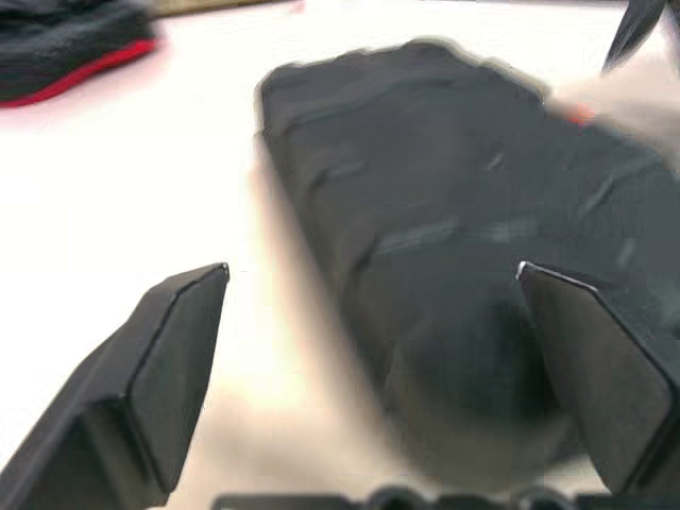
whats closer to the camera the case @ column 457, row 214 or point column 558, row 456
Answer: point column 558, row 456
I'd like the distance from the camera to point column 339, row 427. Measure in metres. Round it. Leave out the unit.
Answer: 0.13
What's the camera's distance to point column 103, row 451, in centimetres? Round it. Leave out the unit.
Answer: 6
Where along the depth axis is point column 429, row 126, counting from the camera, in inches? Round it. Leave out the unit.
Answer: 7
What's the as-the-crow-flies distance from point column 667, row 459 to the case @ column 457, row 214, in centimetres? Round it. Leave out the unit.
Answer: 8
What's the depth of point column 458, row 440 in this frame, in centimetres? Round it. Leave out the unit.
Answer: 10
